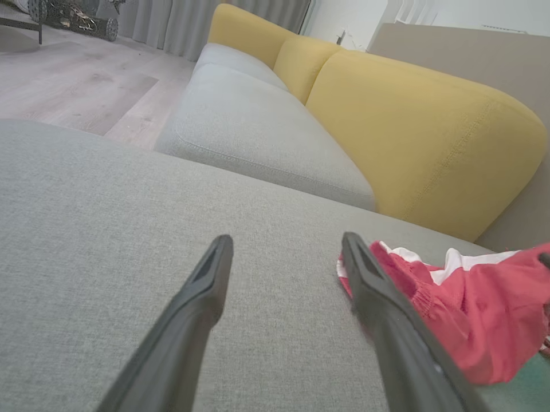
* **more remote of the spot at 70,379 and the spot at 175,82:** The spot at 175,82.
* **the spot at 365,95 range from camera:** 101.3 centimetres.
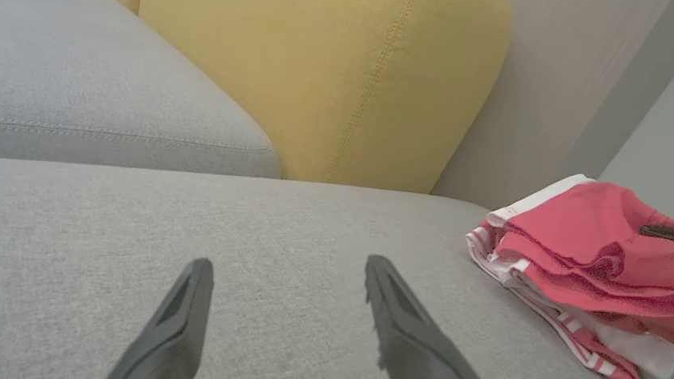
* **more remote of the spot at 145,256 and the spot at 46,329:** The spot at 145,256.
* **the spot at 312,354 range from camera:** 18.0 centimetres.
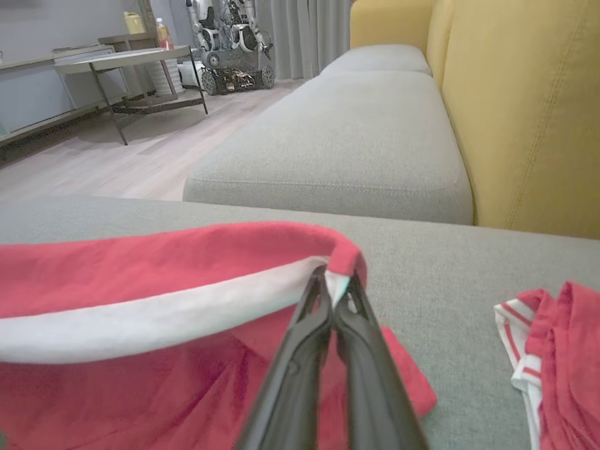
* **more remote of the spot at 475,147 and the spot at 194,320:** The spot at 475,147.
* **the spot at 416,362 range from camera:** 18.7 centimetres.
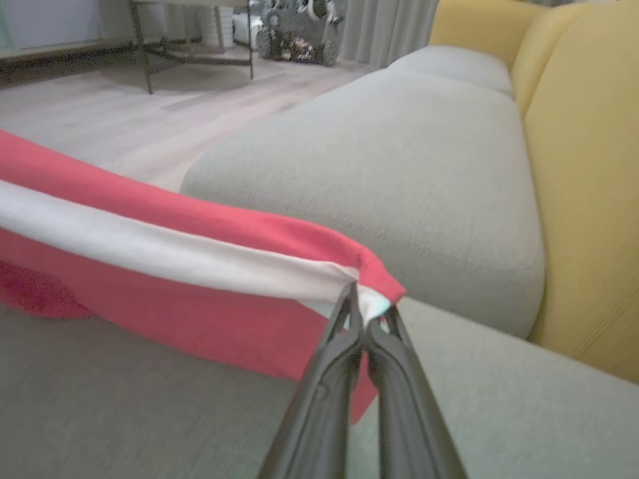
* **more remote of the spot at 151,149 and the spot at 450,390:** The spot at 151,149.
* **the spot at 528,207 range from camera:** 48.7 centimetres.
